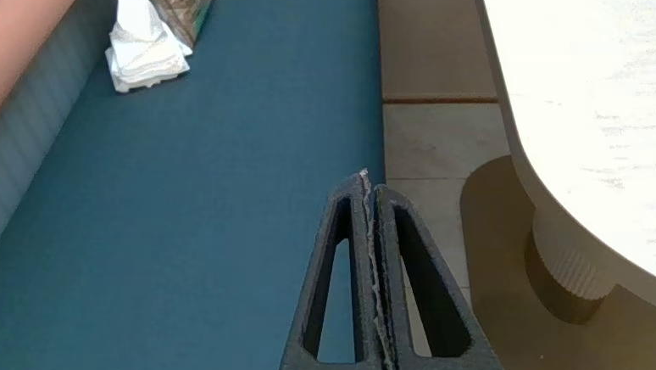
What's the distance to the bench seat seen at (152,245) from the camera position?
The camera is 68.8 cm from the bench seat seen at (152,245).
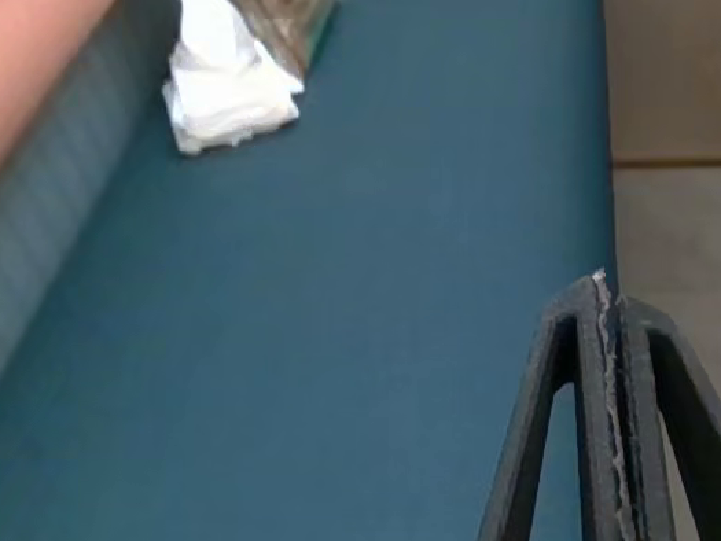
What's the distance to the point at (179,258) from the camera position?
The camera is 86.1 cm from the point at (179,258).
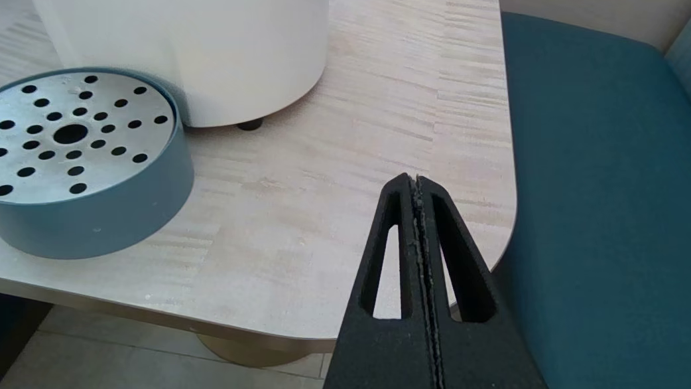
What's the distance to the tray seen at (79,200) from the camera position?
The camera is 23.0 cm from the tray seen at (79,200).
